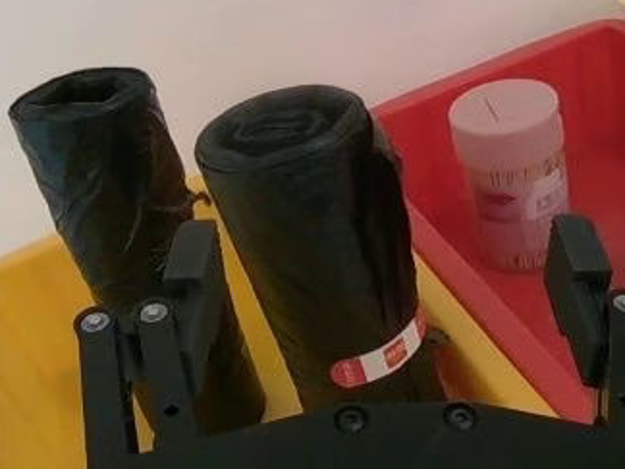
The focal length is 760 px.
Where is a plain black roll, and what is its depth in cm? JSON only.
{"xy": [298, 165], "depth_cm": 18.7}
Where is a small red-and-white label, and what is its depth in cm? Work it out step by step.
Location: (371, 367)
Endpoints: (337, 383), (426, 332)
Span in the image = √((426 − 337)² + (383 − 332)²) = 103 px
Physical span ≈ 3.1 cm
Distance = focal length × physical span / span in the image = 760 × 3.1 / 103 = 22.9 cm
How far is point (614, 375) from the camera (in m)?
0.141
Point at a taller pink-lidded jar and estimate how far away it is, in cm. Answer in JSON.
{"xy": [508, 136], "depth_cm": 33.0}
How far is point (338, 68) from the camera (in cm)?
46.3
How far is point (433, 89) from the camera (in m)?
0.411
